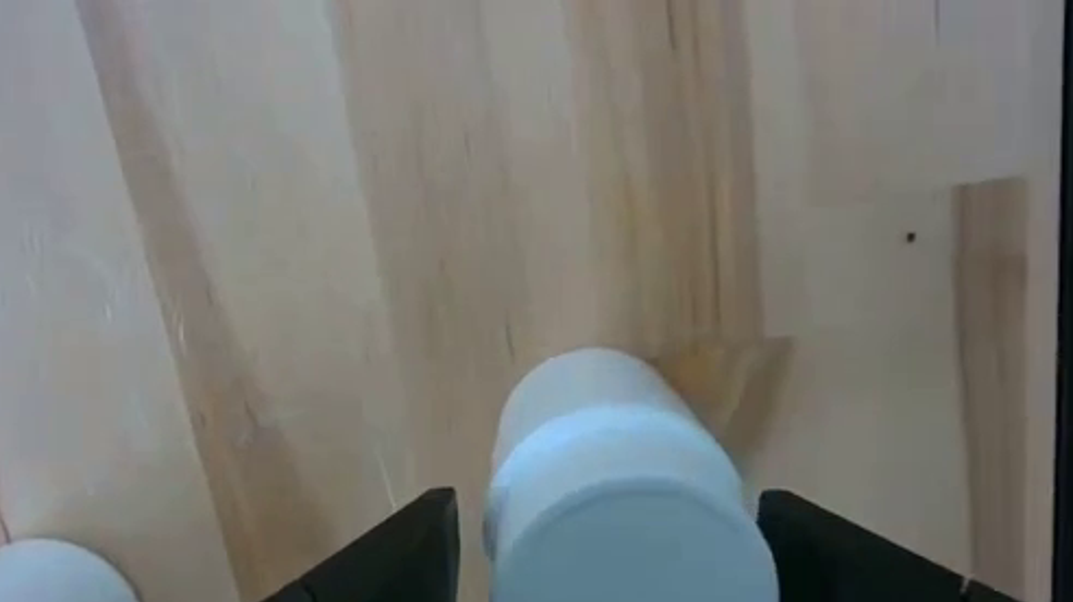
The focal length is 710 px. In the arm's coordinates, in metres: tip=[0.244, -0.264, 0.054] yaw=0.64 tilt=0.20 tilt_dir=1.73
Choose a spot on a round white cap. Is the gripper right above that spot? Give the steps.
Round white cap: at (618, 546)
Going straight down, the gripper lands at: (612, 520)
Error right in the picture ≈ -0.002 m
Error up in the picture ≈ 0.003 m
Picture right, in the arm's axes = (cos(yaw), sin(yaw)) = (cos(0.64), sin(0.64)) = (0.802, 0.597)
Picture up, in the arm's axes = (-sin(yaw), cos(yaw)) = (-0.597, 0.802)
Move = error right × picture right + error up × picture up = -0.002 × (0.802, 0.597) + 0.003 × (-0.597, 0.802) = (-0.003, 0.001) m
Target = tip + move = (0.244, -0.264) + (-0.003, 0.001) = (0.241, -0.263) m
Length of the move = √((-0.003)² + 0.001²) = 0.003 m
Lined up (within 0.02 m)? 0.003 < 0.02, so yes
